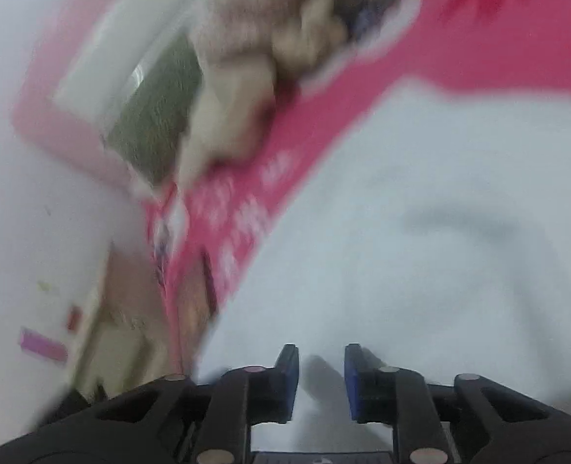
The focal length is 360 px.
Measured from the camera, the farther of the spot at <503, 103> and the spot at <557, 99> is the spot at <503, 103>.
The depth gap between the spot at <471, 423> and the farther spot at <38, 272> is 88 cm.
The picture puts the spot at <511, 191> at a depth of 13 cm.
From the lens, the spot at <467, 352> is about 12 cm away.
From the viewpoint of this photo, the spot at <324, 29> is 36 cm away.
Measured in 3D, the distance from the spot at <324, 29> to the spot at <511, 191> is 32 cm.
